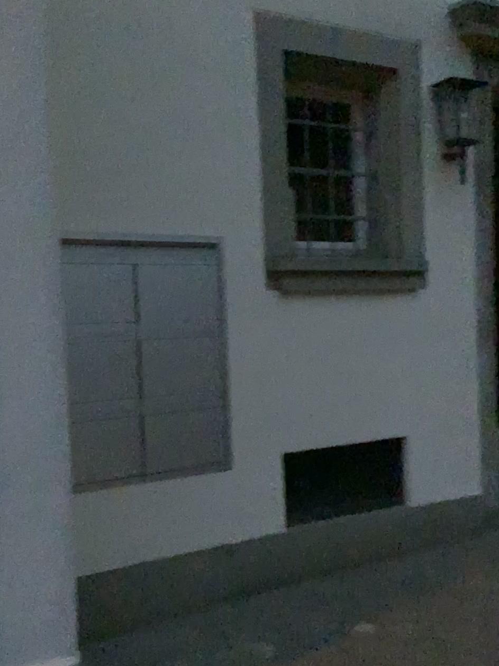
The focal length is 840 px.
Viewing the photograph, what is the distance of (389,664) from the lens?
2997 millimetres

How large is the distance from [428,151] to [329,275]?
3.00ft

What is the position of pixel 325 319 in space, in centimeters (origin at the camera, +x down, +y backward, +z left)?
(-7, -405, -37)

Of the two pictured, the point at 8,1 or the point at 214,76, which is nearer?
the point at 8,1

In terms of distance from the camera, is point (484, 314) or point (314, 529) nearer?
point (314, 529)

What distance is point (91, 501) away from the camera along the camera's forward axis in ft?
11.1

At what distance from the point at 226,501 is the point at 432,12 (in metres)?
2.67

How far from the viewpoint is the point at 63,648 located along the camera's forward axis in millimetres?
2439

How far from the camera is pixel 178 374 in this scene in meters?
3.60

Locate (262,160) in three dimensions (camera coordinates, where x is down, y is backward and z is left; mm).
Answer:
(-790, -3866, -59)

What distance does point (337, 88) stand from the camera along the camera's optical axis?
4351 millimetres

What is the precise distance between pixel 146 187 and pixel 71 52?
1.97ft

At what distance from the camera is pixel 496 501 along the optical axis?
4.59m

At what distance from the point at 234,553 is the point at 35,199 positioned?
1.98 m

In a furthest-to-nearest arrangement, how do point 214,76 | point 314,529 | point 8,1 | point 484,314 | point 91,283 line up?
point 484,314 → point 314,529 → point 214,76 → point 91,283 → point 8,1

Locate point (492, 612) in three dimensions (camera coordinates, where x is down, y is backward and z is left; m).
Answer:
(1.15, -3.43, -1.00)

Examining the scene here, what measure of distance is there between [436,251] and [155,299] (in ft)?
5.52

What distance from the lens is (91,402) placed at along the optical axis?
338 centimetres

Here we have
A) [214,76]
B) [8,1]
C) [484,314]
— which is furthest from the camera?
[484,314]

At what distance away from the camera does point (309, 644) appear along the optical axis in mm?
3179

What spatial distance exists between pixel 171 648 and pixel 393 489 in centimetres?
159

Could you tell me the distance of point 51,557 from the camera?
96.1 inches

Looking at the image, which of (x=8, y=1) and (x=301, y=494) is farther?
(x=301, y=494)
